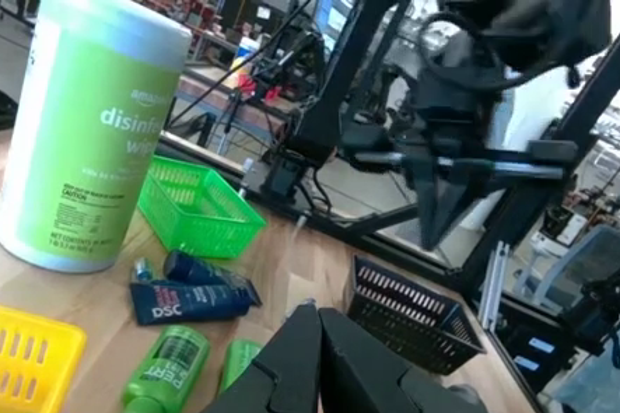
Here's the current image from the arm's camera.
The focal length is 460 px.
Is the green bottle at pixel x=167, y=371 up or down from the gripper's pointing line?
Shift down.

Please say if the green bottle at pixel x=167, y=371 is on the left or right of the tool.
From what I can see, left.

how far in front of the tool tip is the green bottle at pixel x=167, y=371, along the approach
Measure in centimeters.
Around 16.1 centimeters forward.

